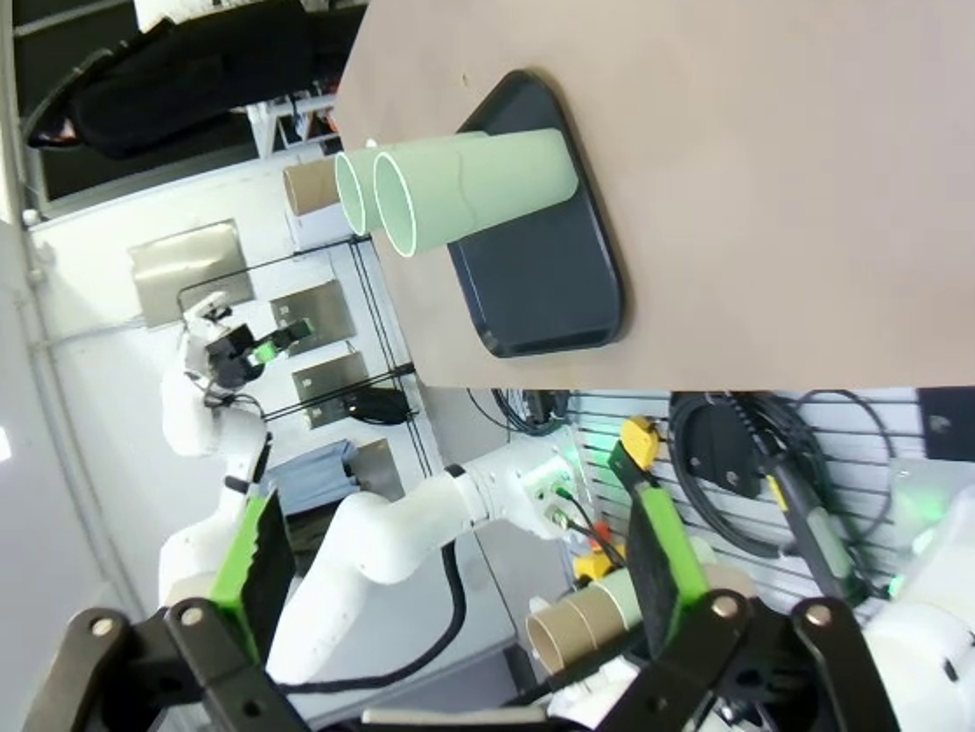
The span of the mint cup @ 448,189 from edge to edge is 3.0 in.
Based on the photo, the length of the mint cup @ 448,189 is estimated at 6.6 in.
